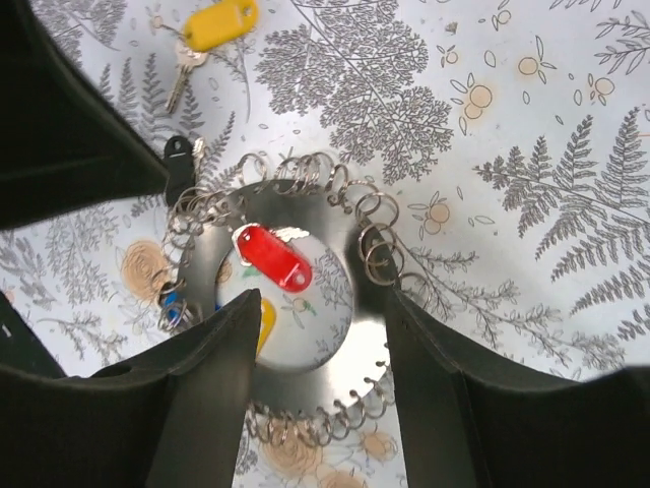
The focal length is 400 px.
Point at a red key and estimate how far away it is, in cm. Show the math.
Location: (258, 244)
Edge pixels: (237, 230), (308, 284)
Size in the image = sqrt((308 - 237)^2 + (284 - 230)^2) = 89 px
Physical size ≈ 5.3 cm
Distance from the camera = focal length * physical size / size in the image = 400 * 5.3 / 89 = 23.8 cm
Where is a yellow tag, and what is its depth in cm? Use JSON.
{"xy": [229, 19], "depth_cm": 22.9}
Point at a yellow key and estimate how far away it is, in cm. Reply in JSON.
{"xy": [269, 315], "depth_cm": 23.8}
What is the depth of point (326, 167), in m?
0.222
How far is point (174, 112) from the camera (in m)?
0.251
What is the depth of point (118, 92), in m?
0.264
